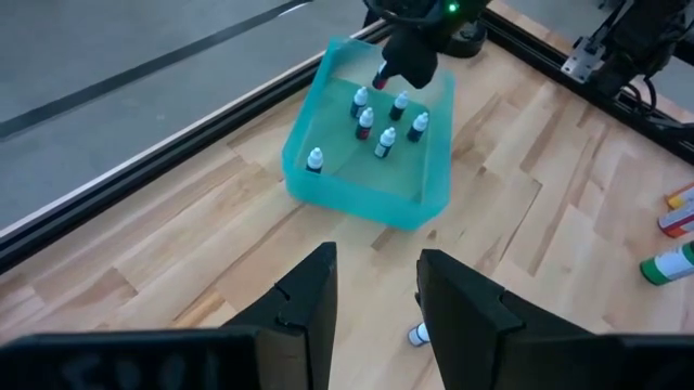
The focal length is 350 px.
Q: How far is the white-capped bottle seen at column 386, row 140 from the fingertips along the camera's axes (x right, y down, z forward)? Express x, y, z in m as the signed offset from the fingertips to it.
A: 0.033, -0.087, 0.303
